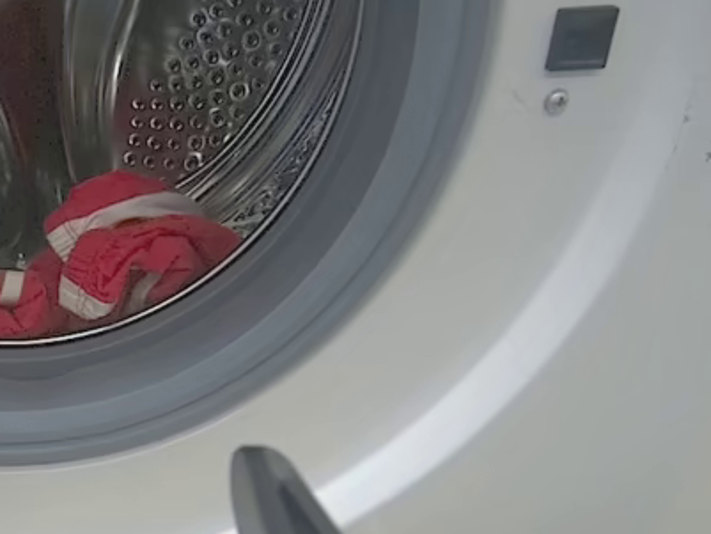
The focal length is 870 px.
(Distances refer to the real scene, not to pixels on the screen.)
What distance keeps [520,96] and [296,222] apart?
3.47 inches

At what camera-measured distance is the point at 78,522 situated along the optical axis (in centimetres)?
38.4

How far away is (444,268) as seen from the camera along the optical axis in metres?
0.38

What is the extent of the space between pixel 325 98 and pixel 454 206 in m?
0.07

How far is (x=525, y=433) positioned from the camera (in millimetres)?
420

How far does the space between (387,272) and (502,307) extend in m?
0.05

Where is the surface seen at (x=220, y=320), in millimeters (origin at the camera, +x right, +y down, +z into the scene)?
(-54, 21, 365)

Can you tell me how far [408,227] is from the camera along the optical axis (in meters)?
0.37

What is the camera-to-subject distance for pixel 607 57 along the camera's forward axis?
0.35 m

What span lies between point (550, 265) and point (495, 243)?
0.02 m

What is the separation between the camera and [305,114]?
0.37m

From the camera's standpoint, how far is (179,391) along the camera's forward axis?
0.38 metres

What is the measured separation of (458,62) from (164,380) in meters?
0.17

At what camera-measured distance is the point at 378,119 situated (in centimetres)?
34.7

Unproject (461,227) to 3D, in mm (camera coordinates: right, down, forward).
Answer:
(38, -14, 372)

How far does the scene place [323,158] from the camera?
36.2 cm

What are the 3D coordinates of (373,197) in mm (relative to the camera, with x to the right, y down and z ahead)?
(5, -26, 352)

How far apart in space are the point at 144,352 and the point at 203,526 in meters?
0.10
